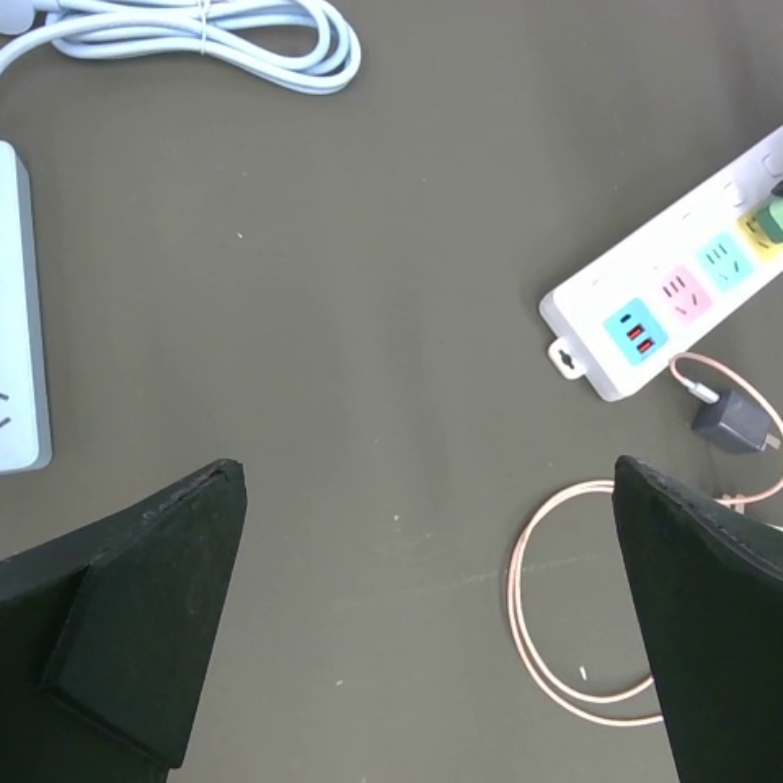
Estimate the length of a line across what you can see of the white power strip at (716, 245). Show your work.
Actual span: about 7.7 cm
Opposite edges: (682, 197), (751, 294)
Span in pixels = sqrt((751 - 682)^2 + (294 - 197)^2) = 119 px
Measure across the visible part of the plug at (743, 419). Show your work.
Actual span: about 3.5 cm
Opposite edges: (725, 449), (754, 401)
Span in pixels = sqrt((754 - 725)^2 + (449 - 401)^2) = 56 px
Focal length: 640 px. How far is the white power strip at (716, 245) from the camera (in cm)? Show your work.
Depth = focal length * actual span / span in pixels = 640 * 7.7 / 119 = 41.4 cm
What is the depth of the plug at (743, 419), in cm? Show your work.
Depth = focal length * actual span / span in pixels = 640 * 3.5 / 56 = 40.0 cm
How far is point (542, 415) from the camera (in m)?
0.396
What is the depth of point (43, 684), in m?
0.074
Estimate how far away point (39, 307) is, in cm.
34.6
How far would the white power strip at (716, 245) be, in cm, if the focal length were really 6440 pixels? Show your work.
Depth = focal length * actual span / span in pixels = 6440 * 7.7 / 119 = 416.7 cm
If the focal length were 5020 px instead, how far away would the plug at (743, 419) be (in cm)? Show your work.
Depth = focal length * actual span / span in pixels = 5020 * 3.5 / 56 = 313.8 cm
